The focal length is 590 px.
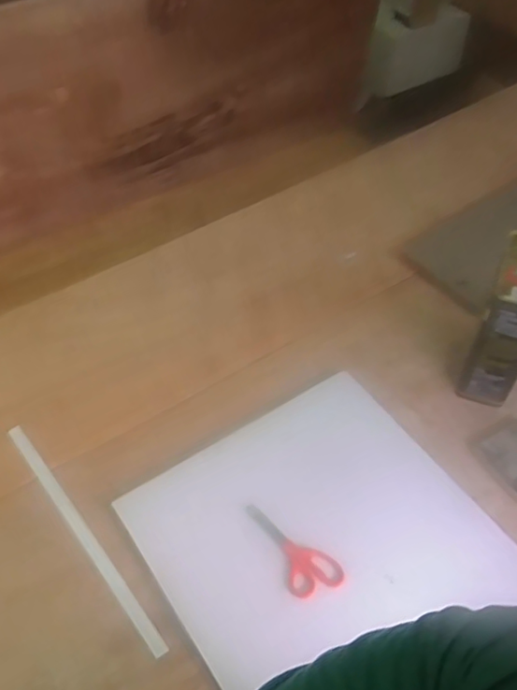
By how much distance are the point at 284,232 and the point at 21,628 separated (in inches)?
39.04

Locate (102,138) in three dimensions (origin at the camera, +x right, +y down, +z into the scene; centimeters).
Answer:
(-43.6, -56.8, 178.6)

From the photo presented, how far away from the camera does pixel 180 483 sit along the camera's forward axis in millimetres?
879

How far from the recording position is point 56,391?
105.9 centimetres

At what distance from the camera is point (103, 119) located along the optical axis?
1.75 meters

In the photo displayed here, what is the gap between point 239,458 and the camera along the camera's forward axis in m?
0.90

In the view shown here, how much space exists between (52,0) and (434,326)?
3.827 ft

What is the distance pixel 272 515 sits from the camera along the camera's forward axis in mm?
863

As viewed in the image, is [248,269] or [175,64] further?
[175,64]

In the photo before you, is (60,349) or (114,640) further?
(60,349)

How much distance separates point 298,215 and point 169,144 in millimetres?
594

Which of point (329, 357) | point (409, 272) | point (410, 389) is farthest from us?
point (409, 272)

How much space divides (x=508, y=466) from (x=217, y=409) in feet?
1.68

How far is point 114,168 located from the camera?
73.56 inches

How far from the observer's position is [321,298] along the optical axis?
1.23 metres

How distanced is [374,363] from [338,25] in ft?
3.93

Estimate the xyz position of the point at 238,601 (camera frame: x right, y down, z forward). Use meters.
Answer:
(-0.028, 0.363, 0.792)

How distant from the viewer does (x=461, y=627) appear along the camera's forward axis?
1.163 ft

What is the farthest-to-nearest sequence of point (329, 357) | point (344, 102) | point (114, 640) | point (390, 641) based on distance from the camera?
point (344, 102), point (329, 357), point (114, 640), point (390, 641)

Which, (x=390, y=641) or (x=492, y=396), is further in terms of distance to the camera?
(x=492, y=396)

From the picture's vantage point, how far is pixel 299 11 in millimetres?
1821

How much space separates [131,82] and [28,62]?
0.816 ft

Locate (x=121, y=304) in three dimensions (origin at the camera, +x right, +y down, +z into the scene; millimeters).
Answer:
(-268, -74, 1194)
